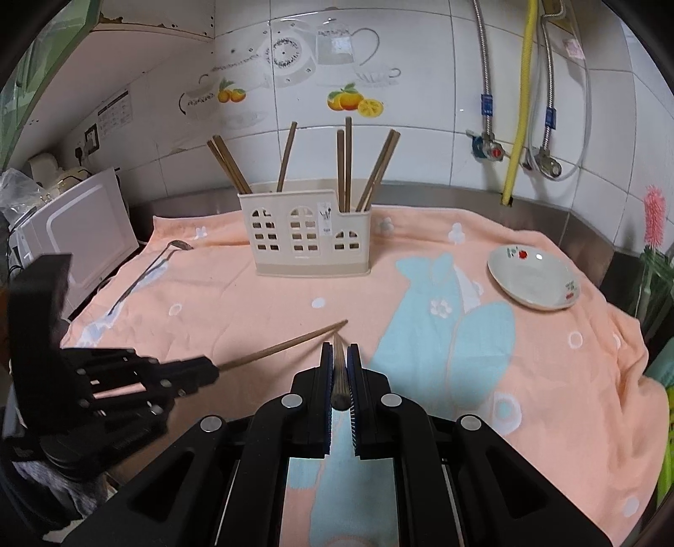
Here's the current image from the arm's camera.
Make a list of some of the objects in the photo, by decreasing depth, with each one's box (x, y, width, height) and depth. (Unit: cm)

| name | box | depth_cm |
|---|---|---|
| white plastic basket | [239, 179, 132, 98] | 36.6 |
| white plate | [488, 244, 92, 67] | 36.2 |
| metal water valve | [467, 132, 39, 30] | 34.0 |

